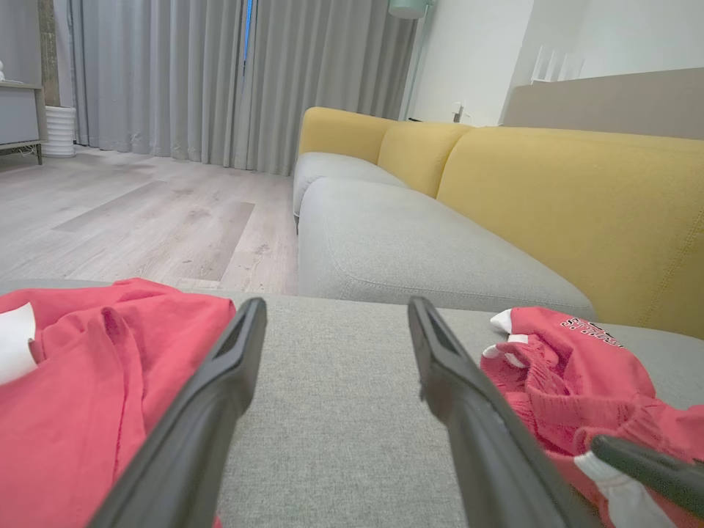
**Question:** Distance to pixel (197, 20) exceeds distance to pixel (311, 157) by how much? A rough figure will do. Say it as you would aloud.
**Answer:** Two feet.

**Question:** Give me the range from the camera to pixel (603, 215). A rough figure will do. Say it as you would aloud.
**Answer:** Three feet.

**Question:** In terms of distance from the camera, by what margin does pixel (554, 75) exceed pixel (303, 500)? A rough figure will do. Say it as you would aloud.
**Answer:** Five feet.

**Question:** Give me the depth of pixel (243, 94). A rough figure will do. Say it as you would aloud.
**Answer:** Eleven feet.

